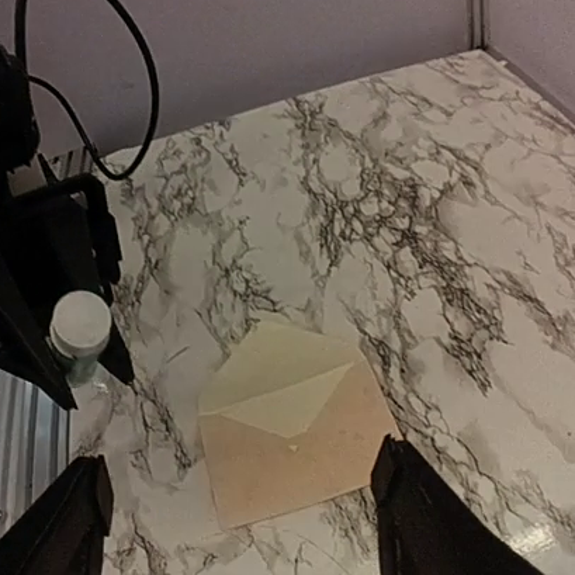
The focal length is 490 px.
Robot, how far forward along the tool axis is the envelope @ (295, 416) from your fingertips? approximately 224 millimeters
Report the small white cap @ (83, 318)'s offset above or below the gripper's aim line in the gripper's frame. 4 millimeters up
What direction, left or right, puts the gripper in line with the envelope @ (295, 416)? right
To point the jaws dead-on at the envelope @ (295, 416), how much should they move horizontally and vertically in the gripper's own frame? 60 millimeters right and 225 millimeters down
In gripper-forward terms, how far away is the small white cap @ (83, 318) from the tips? approximately 53 millimeters
